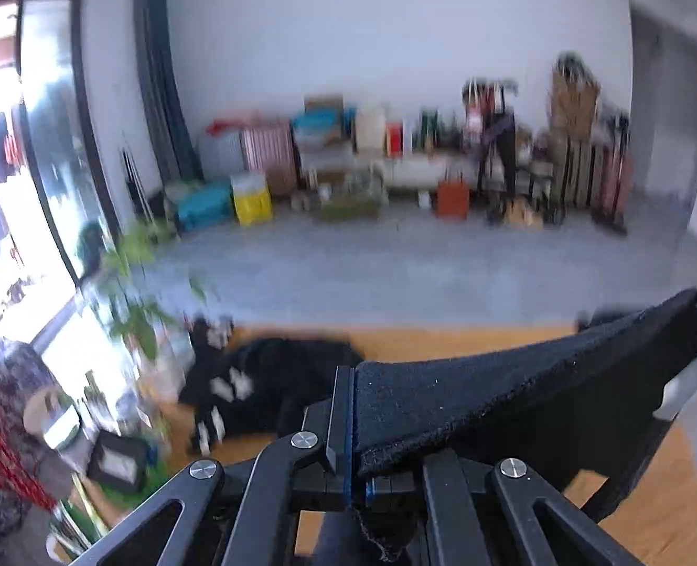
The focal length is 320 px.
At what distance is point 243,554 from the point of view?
4.1cm

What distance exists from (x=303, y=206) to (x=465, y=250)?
1216mm

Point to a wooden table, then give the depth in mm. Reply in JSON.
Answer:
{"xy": [464, 342], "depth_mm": 656}

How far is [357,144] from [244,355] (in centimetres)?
195.1

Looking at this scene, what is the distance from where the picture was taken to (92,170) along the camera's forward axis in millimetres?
1662

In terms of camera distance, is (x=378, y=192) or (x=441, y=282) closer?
(x=441, y=282)

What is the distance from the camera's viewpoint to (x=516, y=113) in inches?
82.88

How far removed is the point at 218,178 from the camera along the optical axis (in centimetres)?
257.2

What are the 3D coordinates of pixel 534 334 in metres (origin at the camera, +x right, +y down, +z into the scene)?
(0.429, 0.117, 0.651)

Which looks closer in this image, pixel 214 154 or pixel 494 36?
pixel 494 36

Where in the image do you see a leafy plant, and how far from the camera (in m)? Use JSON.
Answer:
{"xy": [144, 329], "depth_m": 0.467}

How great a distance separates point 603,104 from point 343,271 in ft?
8.34

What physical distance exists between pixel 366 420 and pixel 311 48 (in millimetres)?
2676

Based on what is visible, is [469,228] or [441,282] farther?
[469,228]

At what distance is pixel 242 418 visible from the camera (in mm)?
496

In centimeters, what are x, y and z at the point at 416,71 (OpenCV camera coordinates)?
(50.2, -161.5, 203.9)

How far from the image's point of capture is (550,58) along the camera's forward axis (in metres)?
1.78

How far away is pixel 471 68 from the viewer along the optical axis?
1.97m

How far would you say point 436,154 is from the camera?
2124 mm

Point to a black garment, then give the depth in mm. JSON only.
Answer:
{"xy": [517, 394], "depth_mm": 85}
